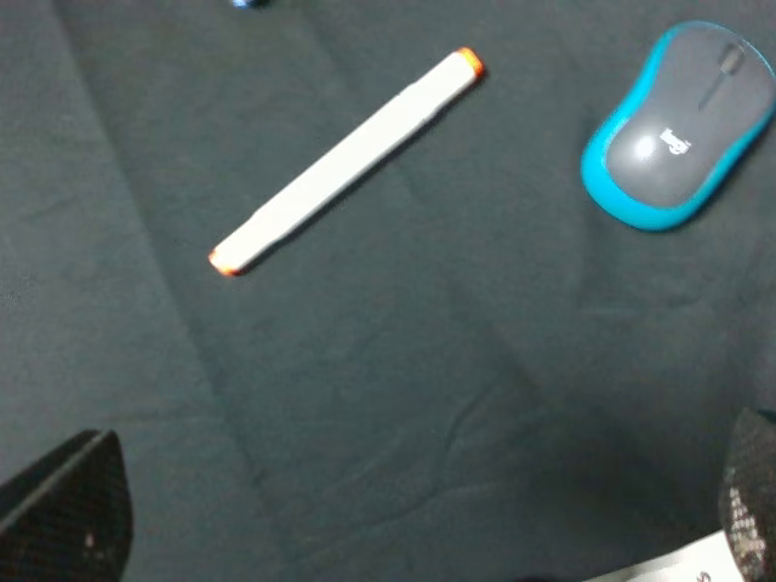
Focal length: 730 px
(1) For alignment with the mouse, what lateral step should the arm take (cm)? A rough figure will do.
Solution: 13 to the right
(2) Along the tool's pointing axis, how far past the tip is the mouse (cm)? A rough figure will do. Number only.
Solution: 21
